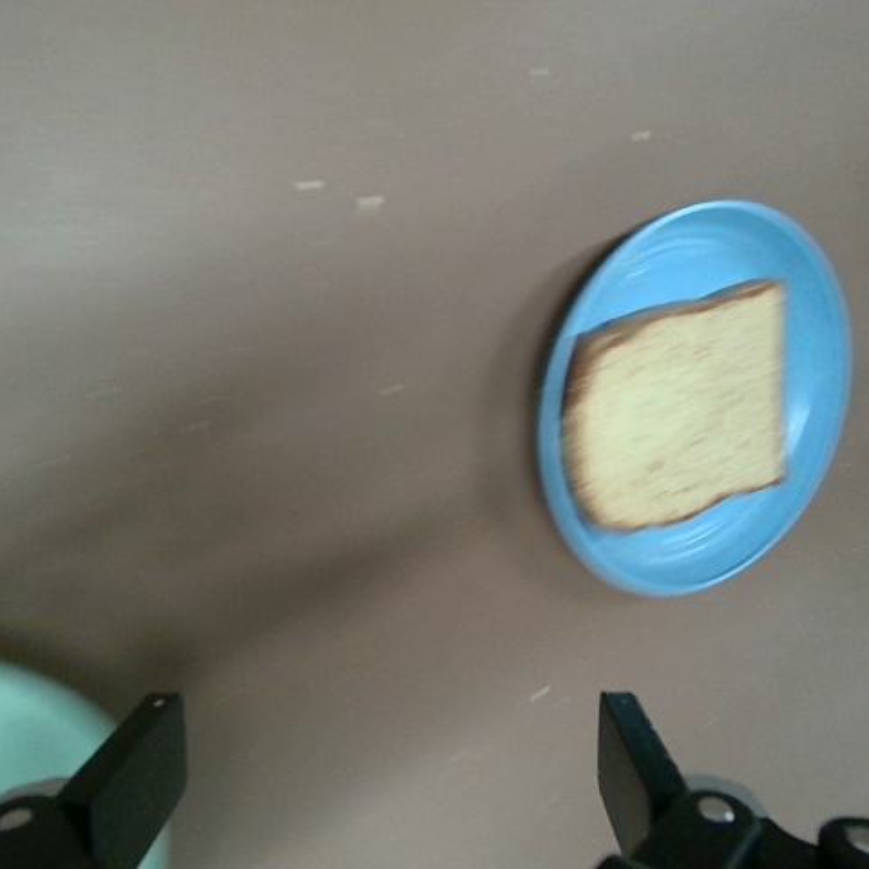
The fingertips would draw even with the blue plate at (x=712, y=245) after a forward move of 20.2 centimetres.
In the wrist camera view, aligning the jaws with the blue plate at (x=712, y=245) takes a move of 14.8 centimetres to the right and 14.5 centimetres up.
